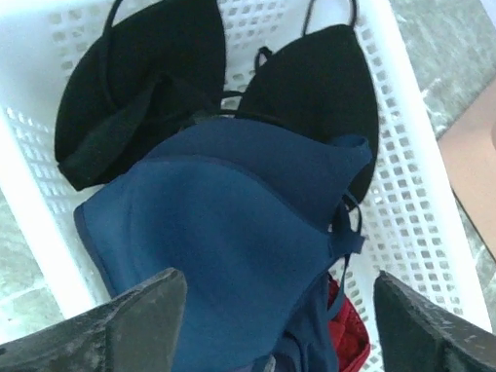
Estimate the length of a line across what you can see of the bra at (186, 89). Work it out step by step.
Real size ≈ 20.5 cm
Edge pixels: (66, 84), (375, 98)
Apparent size = √((375 - 66)² + (98 - 84)²) = 309 px
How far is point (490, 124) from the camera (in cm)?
36.5
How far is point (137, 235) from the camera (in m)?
0.230
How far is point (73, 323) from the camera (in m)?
0.094
